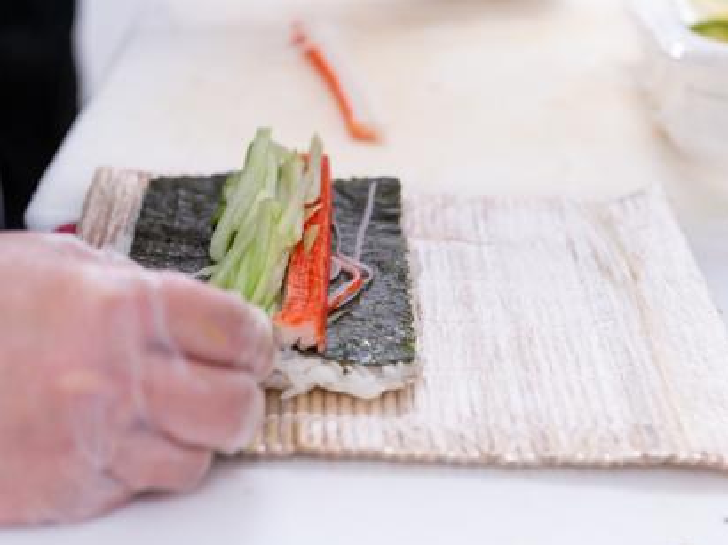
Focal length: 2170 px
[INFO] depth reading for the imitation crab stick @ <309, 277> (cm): 84.7
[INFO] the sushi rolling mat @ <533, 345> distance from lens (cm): 84.3
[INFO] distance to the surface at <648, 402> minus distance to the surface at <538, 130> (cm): -28.2
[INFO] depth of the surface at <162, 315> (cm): 72.8
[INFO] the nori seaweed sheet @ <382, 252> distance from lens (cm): 89.2
